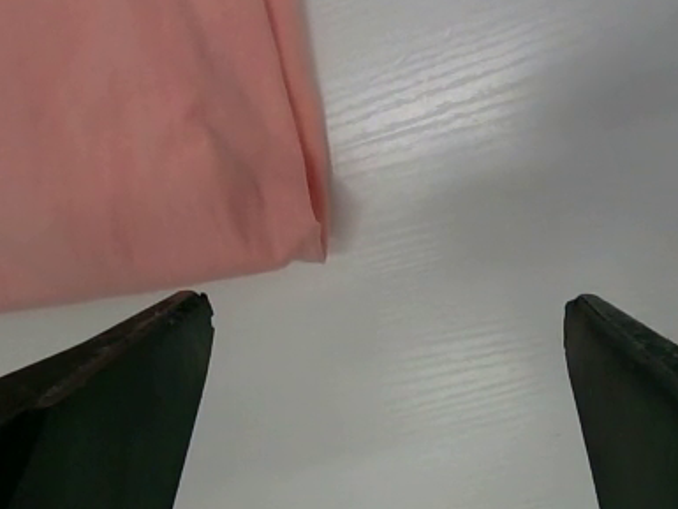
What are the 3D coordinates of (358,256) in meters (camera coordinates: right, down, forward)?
(0.008, 0.001, 0.284)

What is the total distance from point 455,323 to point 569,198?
0.068 metres

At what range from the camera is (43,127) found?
268 mm

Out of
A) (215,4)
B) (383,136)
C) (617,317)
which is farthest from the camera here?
(383,136)

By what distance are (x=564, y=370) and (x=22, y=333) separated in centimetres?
24.7

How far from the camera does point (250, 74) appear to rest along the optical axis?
25.8 centimetres

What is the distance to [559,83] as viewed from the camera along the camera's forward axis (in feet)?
0.812

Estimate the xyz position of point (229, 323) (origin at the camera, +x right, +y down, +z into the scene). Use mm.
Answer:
(-47, 30, 307)

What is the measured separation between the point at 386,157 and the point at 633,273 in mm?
106

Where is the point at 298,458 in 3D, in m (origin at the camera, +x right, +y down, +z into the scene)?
(-0.017, 0.090, 0.312)

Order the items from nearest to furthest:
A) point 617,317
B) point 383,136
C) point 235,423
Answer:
1. point 617,317
2. point 383,136
3. point 235,423

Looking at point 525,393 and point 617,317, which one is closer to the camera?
point 617,317

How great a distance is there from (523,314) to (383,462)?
0.091 meters

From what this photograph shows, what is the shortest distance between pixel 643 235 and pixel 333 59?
0.138 metres

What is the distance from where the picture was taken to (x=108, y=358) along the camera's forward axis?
0.109 metres

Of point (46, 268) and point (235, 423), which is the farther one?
point (235, 423)

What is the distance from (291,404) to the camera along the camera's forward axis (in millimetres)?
307

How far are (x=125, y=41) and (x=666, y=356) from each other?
21.7 centimetres

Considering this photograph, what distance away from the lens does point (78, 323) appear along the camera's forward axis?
1.078ft

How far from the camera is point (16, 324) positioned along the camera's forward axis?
1.110 feet

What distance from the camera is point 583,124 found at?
0.813 ft

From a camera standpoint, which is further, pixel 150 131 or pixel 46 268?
pixel 46 268

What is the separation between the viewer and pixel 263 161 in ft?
0.862
